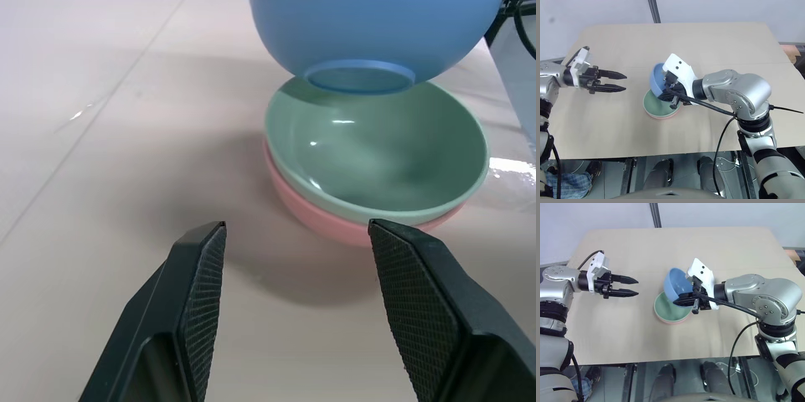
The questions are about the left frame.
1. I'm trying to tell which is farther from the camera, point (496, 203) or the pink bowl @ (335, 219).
point (496, 203)
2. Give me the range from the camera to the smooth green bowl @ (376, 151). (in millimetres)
253 millimetres
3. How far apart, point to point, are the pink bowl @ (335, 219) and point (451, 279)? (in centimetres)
10.3 centimetres
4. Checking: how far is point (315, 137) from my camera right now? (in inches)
10.0 inches
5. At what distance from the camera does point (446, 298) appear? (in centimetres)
6.1 centimetres
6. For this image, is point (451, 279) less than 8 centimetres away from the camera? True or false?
true
